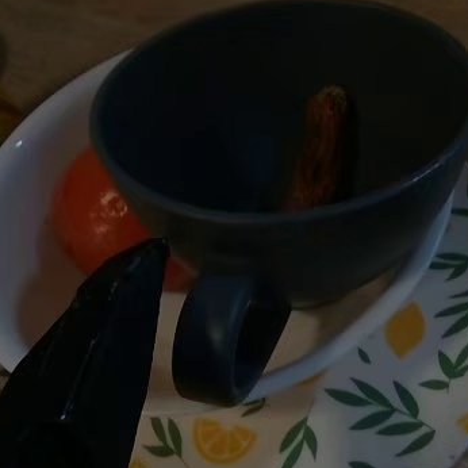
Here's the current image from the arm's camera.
Give me a length estimate for the orange fruit at (x=221, y=445). I need it in cm. Roughly is fine. Write numbers in words.

Two centimetres

Tell me how far into the scene the white bowl at (x=19, y=280) sits, measured from the camera. I need it in cm. Roughly is fine. Write numbers in words.

Seventeen centimetres

Need depth of the orange fruit at (x=221, y=445) from the camera. I need it in cm. Roughly is fine. Write numbers in words.

Sixteen centimetres

